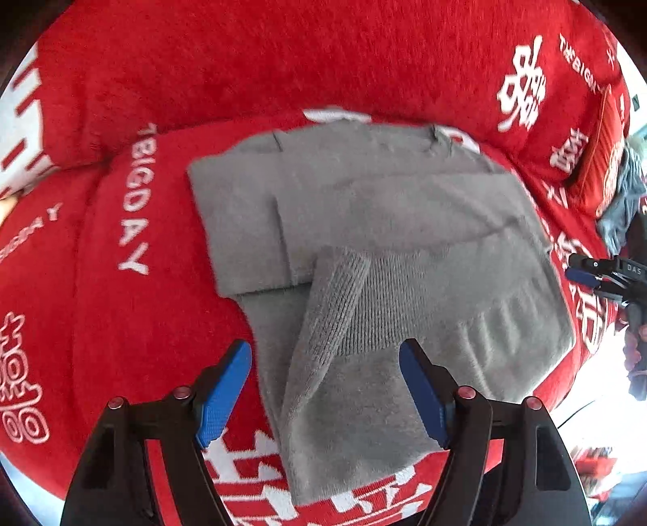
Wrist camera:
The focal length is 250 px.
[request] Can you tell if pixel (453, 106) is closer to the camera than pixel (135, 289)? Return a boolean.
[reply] false
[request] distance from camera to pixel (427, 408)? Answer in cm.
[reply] 7.4 cm
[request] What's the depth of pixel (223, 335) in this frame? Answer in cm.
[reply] 17.2 cm
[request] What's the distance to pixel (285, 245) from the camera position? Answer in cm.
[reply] 19.3 cm
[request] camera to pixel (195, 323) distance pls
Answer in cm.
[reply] 17.2 cm
